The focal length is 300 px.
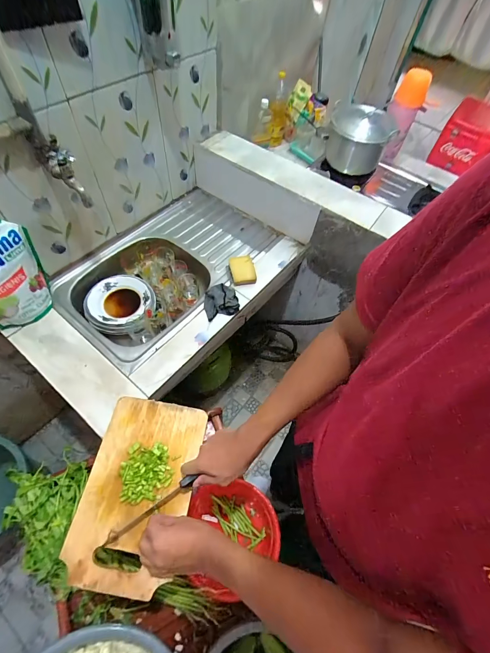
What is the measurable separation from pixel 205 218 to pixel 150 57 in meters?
0.442

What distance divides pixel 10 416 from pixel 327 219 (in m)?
1.288

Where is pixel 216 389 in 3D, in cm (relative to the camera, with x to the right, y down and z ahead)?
(-13.4, 29.4, 139.3)

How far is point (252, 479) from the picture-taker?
62.9 centimetres

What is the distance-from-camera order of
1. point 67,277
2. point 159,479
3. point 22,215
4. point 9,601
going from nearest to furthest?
point 159,479 → point 22,215 → point 67,277 → point 9,601

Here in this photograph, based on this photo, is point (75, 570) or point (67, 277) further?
point (67, 277)

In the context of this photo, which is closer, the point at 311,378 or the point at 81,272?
the point at 311,378

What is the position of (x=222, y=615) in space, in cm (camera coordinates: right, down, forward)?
(-4.4, 54.6, 55.9)

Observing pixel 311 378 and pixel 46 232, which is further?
pixel 46 232

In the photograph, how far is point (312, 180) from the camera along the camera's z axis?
0.944m

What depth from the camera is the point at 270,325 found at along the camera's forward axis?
1.281 m

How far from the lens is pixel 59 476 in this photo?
0.653 m

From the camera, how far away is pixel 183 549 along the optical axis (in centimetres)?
41.1

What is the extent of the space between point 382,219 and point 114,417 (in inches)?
34.44

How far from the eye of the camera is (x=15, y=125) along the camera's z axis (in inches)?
24.12

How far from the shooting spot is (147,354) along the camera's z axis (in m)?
0.772

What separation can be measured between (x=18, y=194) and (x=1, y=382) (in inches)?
25.38

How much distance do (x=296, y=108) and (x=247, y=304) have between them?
1208 millimetres

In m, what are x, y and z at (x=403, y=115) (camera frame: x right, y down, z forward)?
(0.667, -0.891, 1.289)

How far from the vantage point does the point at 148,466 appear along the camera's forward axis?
1.723ft

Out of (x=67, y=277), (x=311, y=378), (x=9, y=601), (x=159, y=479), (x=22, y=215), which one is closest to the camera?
(x=311, y=378)

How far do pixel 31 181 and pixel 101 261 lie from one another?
279 millimetres

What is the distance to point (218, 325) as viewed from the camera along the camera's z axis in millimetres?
846
